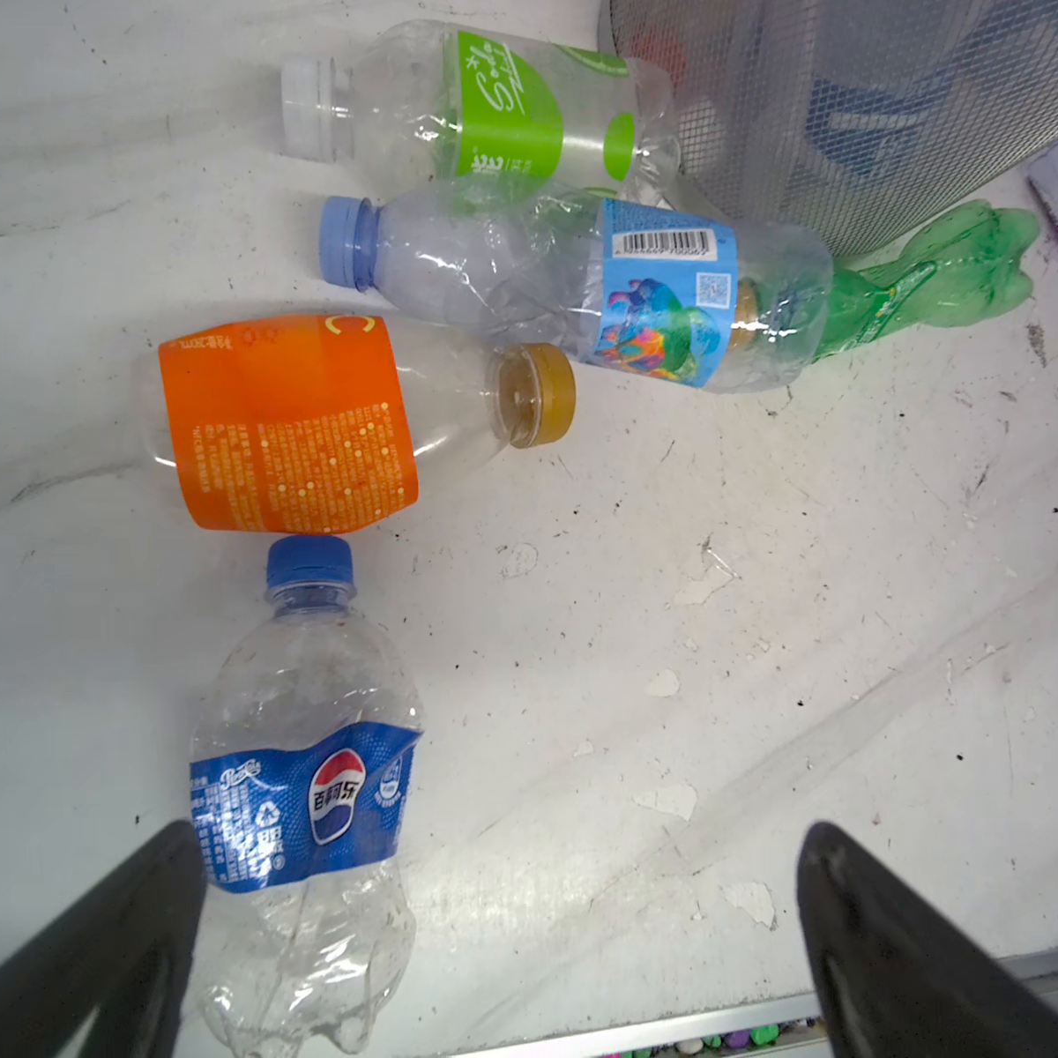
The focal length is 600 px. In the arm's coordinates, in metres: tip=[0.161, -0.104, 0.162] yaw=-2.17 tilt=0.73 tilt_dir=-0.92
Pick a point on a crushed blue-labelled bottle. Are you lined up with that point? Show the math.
Crushed blue-labelled bottle: at (309, 787)
Spot straight below the gripper: (409, 756)
Error right in the image ≈ -0.031 m
Error up in the image ≈ -0.006 m
Image right, in the arm's axes = (cos(yaw), sin(yaw)) = (cos(-2.17), sin(-2.17)) = (-0.564, -0.826)
Image up, in the arm's axes = (-sin(yaw), cos(yaw)) = (0.826, -0.564)
Move = error right · image right + error up · image up = -0.031 · (-0.564, -0.826) + (-0.006) · (0.826, -0.564) = (0.013, 0.029) m
Target = tip + move = (0.161, -0.104) + (0.013, 0.029) = (0.174, -0.075) m
Length of the move = √(0.013² + 0.029²) = 0.032 m
Lined up (within 0.02 m)? 0.032 ≥ 0.02, so no
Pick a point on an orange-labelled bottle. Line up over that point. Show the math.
Orange-labelled bottle: at (291, 421)
Spot straight below the gripper: (409, 756)
Error right in the image ≈ -0.043 m
Error up in the image ≈ 0.102 m
Image right, in the arm's axes = (cos(yaw), sin(yaw)) = (cos(-2.17), sin(-2.17)) = (-0.564, -0.826)
Image up, in the arm's axes = (-sin(yaw), cos(yaw)) = (0.826, -0.564)
Move = error right · image right + error up · image up = -0.043 · (-0.564, -0.826) + 0.102 · (0.826, -0.564) = (0.109, -0.022) m
Target = tip + move = (0.161, -0.104) + (0.109, -0.022) = (0.270, -0.126) m
Length of the move = √(0.109² + (-0.022)²) = 0.111 m
Lined up before moving (within 0.02 m)? 0.111 ≥ 0.02, so no
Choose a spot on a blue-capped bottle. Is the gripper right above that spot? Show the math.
Blue-capped bottle: at (592, 285)
Spot straight below the gripper: (409, 756)
Error right in the image ≈ 0.056 m
Error up in the image ≈ 0.153 m
Image right, in the arm's axes = (cos(yaw), sin(yaw)) = (cos(-2.17), sin(-2.17)) = (-0.564, -0.826)
Image up, in the arm's axes = (-sin(yaw), cos(yaw)) = (0.826, -0.564)
Move = error right · image right + error up · image up = 0.056 · (-0.564, -0.826) + 0.153 · (0.826, -0.564) = (0.095, -0.133) m
Target = tip + move = (0.161, -0.104) + (0.095, -0.133) = (0.256, -0.237) m
Length of the move = √(0.095² + (-0.133)²) = 0.163 m
Lined up (within 0.02 m)? 0.163 ≥ 0.02, so no
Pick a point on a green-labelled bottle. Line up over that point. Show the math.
Green-labelled bottle: at (482, 111)
Spot straight below the gripper: (409, 756)
Error right in the image ≈ 0.018 m
Error up in the image ≈ 0.222 m
Image right, in the arm's axes = (cos(yaw), sin(yaw)) = (cos(-2.17), sin(-2.17)) = (-0.564, -0.826)
Image up, in the arm's axes = (-sin(yaw), cos(yaw)) = (0.826, -0.564)
Move = error right · image right + error up · image up = 0.018 · (-0.564, -0.826) + 0.222 · (0.826, -0.564) = (0.173, -0.140) m
Target = tip + move = (0.161, -0.104) + (0.173, -0.140) = (0.334, -0.244) m
Length of the move = √(0.173² + (-0.140)²) = 0.223 m
Lined up before moving (within 0.02 m)? 0.223 ≥ 0.02, so no
